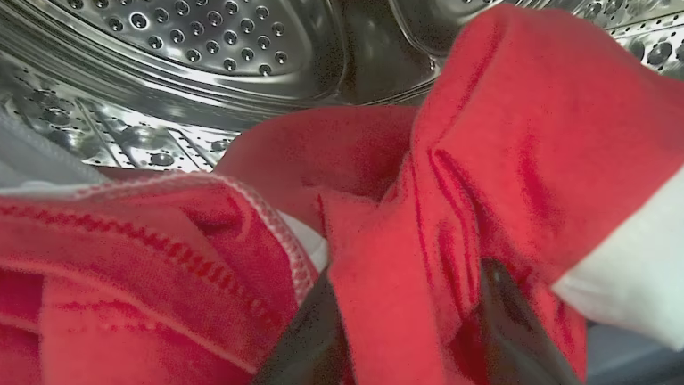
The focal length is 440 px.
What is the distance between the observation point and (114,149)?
358mm

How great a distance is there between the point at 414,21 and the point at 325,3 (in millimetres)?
63

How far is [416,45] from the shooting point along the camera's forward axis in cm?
32.3

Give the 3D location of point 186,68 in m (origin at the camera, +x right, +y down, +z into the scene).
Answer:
(-0.112, -0.090, 0.351)

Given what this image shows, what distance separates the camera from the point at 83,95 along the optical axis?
0.352 metres

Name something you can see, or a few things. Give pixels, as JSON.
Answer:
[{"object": "clothes", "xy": [538, 140]}]

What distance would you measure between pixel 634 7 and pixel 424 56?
0.152m

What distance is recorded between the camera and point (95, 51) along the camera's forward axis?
13.52 inches

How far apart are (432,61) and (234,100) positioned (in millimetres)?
154

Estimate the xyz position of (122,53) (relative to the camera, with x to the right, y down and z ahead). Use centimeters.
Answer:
(-15.4, -9.8, 34.6)

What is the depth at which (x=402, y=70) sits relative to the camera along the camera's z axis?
0.342 m

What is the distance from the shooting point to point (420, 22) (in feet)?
1.043

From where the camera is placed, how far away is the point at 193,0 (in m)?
0.321

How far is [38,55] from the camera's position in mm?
337
